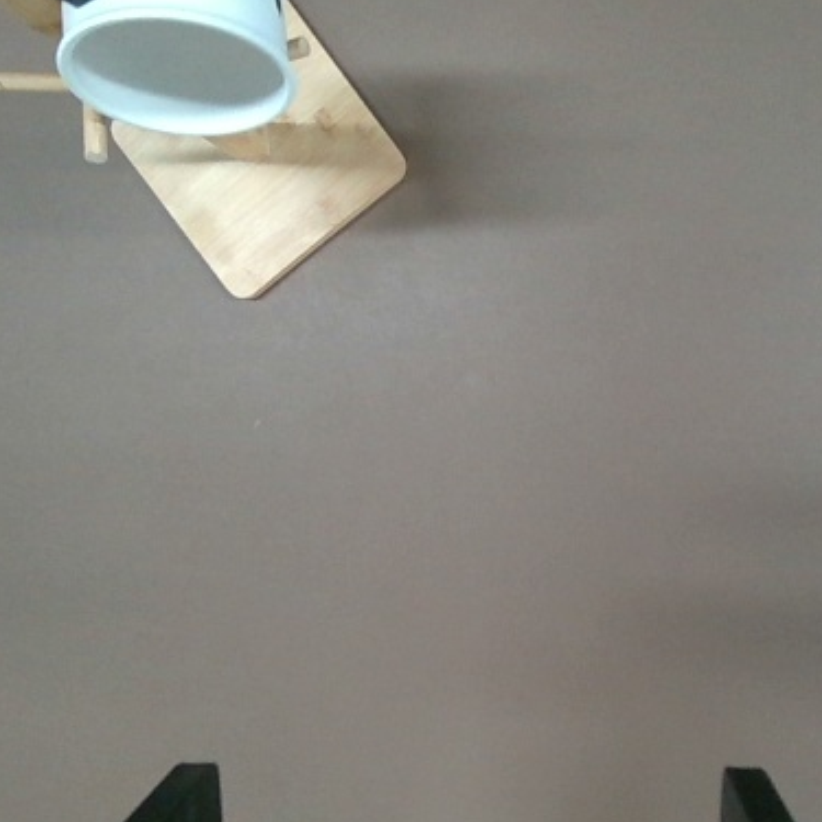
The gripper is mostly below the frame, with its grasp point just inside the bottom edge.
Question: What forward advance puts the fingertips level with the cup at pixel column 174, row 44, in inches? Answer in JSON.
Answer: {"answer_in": 7.4}

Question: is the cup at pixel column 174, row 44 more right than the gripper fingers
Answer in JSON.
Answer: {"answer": false}

